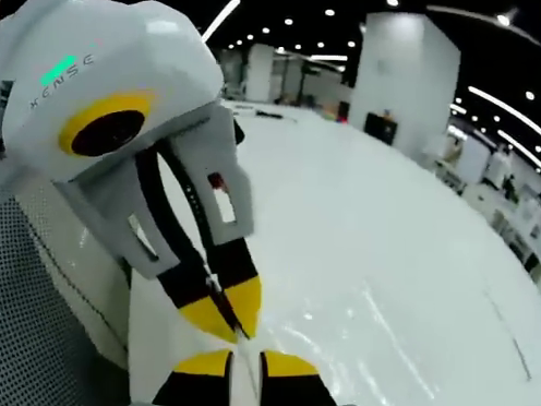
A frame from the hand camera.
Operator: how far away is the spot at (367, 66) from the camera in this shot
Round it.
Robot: 217 centimeters
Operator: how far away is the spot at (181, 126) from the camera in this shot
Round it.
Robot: 9 centimeters
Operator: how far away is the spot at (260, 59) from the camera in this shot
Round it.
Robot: 417 centimeters
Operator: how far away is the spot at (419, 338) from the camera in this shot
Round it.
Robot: 18 centimeters
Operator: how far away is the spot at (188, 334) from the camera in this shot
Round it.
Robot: 15 centimeters
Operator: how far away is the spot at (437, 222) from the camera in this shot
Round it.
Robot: 46 centimeters
